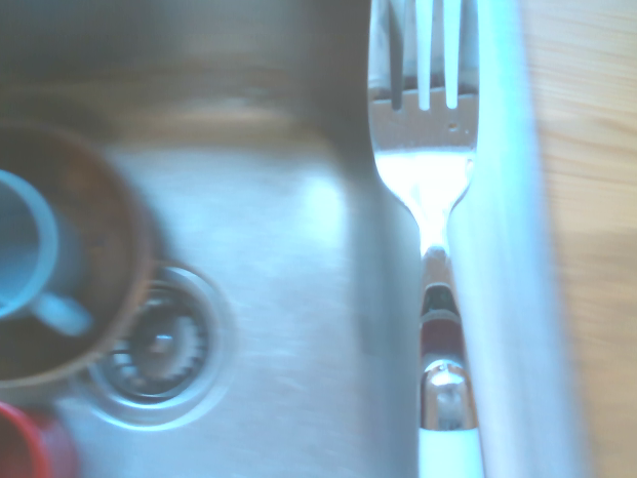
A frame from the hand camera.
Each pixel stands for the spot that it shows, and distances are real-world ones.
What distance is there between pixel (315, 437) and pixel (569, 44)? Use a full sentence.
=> A string stretched from pixel (315, 437) to pixel (569, 44) would measure 20 centimetres.
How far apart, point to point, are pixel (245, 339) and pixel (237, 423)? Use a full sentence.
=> The direct distance between pixel (245, 339) and pixel (237, 423) works out to 3 centimetres.
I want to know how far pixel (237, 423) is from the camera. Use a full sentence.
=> Seen from the camera, pixel (237, 423) lies at a depth of 26 centimetres.
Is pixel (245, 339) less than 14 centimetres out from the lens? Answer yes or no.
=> No
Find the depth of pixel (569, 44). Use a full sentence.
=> Pixel (569, 44) appears at a camera distance of 28 centimetres.
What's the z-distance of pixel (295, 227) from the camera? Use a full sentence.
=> The camera sees pixel (295, 227) at a depth of 28 centimetres.
